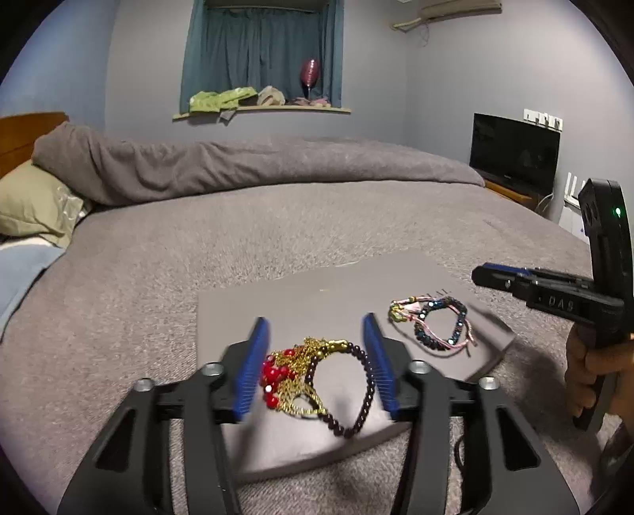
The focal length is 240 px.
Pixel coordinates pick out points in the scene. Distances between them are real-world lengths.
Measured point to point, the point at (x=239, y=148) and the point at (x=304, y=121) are 155 cm apart.
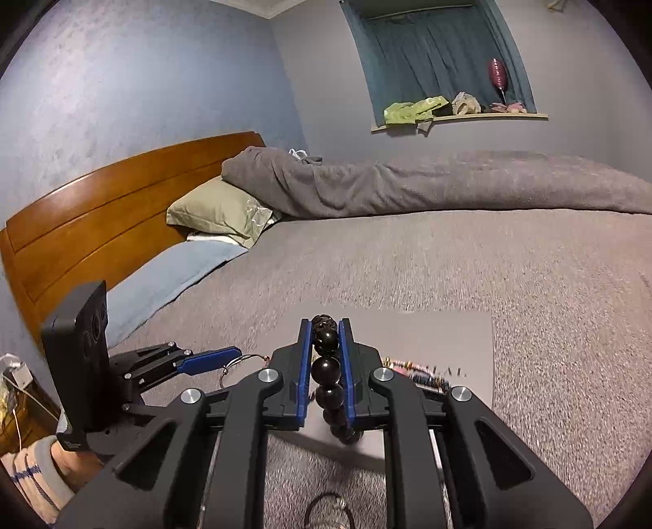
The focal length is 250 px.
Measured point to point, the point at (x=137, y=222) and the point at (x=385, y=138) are 195 cm apart.
